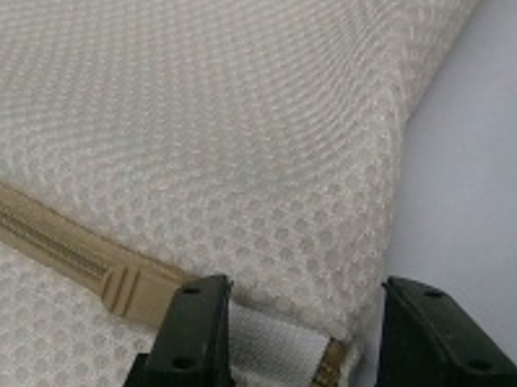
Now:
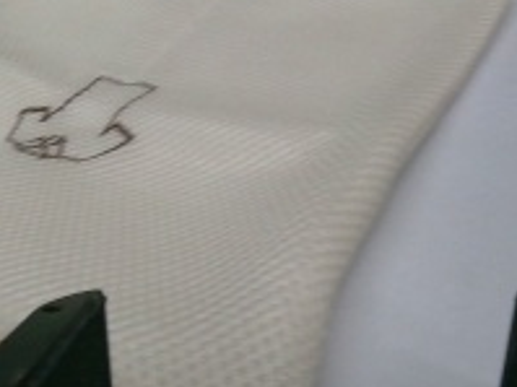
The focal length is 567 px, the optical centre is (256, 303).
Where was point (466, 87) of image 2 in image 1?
out of view
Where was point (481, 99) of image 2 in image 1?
out of view
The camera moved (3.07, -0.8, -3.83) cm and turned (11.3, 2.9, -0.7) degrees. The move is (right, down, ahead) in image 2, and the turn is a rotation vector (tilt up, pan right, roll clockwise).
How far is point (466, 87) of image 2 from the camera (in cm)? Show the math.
In image 1: out of view, so can't triangulate
Depth by eye ≈ 24.7 cm
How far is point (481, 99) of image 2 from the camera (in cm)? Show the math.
In image 1: out of view, so can't triangulate
Depth by eye ≈ 24.0 cm
